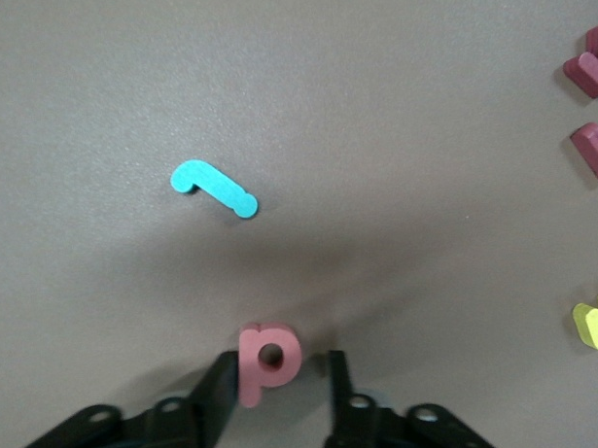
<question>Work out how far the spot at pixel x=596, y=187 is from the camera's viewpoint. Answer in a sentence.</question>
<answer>The photo places the spot at pixel x=596, y=187 at a depth of 16.9 cm.</answer>
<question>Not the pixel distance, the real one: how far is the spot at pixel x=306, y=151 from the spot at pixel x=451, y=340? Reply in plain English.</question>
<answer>Straight-line distance, the spot at pixel x=306, y=151 to the spot at pixel x=451, y=340: 10.4 cm.</answer>
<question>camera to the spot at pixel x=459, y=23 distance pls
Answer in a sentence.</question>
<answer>The camera sees the spot at pixel x=459, y=23 at a depth of 15.6 cm.</answer>
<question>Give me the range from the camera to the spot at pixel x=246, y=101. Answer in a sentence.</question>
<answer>The camera sees the spot at pixel x=246, y=101 at a depth of 14.7 cm.</answer>
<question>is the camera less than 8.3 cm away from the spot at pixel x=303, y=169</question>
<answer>Nope</answer>
